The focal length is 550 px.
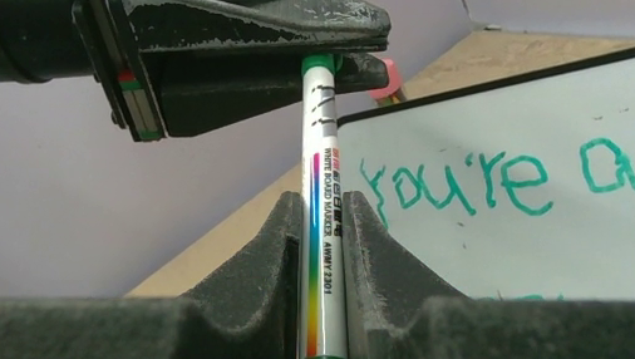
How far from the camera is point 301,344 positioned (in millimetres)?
113

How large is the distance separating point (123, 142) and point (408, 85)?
16.67 inches

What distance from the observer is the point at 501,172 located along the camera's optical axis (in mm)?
314

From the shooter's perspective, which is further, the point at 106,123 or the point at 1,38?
the point at 106,123

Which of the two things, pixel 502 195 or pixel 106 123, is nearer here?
pixel 502 195

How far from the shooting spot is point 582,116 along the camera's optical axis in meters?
0.283

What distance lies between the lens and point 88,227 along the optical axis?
2.369 ft

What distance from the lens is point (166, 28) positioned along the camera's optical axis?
6.45 inches

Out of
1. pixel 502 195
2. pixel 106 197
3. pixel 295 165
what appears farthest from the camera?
pixel 295 165

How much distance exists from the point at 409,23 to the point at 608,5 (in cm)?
29.4

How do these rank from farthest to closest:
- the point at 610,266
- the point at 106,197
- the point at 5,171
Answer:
the point at 106,197 > the point at 5,171 > the point at 610,266

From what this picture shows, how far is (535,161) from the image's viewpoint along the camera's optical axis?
302 millimetres

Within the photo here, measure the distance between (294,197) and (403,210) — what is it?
22.8 cm

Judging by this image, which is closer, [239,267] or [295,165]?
[239,267]

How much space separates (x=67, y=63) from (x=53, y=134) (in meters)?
0.529

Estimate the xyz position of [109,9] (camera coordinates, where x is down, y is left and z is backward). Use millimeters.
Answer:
(-50, 61, -159)

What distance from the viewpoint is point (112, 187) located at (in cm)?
72.1

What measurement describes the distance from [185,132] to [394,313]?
140 mm

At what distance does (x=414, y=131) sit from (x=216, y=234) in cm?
47.3

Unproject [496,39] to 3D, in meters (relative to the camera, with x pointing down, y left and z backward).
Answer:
(-0.213, -0.273, -0.813)

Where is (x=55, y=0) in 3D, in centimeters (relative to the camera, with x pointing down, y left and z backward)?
(-6.1, 8.9, -18.3)

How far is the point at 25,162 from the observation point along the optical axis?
0.668 meters

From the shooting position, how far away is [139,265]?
76.5cm
